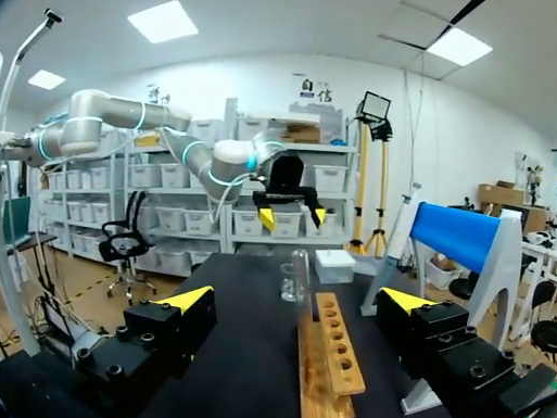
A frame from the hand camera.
The depth of point column 237, row 48 is 2.21 metres.
Along the camera's viewing axis, point column 448, row 193 is 2.40 metres out.
In the real scene, point column 181, row 241 and point column 431, row 90 are separated by 3.67 metres, point to point.
